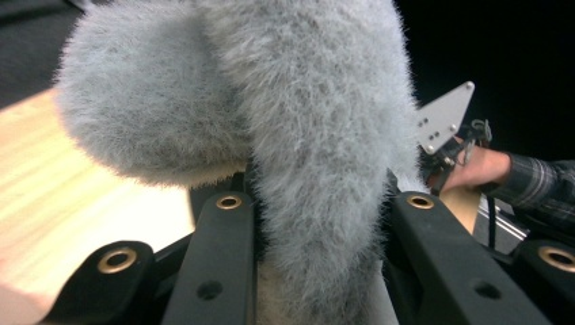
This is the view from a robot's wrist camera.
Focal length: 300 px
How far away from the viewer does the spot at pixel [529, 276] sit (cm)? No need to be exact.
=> 6 cm
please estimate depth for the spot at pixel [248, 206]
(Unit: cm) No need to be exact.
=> 7 cm
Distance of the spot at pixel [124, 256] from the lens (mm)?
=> 60 mm
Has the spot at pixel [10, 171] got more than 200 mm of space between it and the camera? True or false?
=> true
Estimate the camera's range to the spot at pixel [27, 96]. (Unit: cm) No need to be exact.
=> 42 cm
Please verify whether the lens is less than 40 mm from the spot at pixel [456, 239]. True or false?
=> false
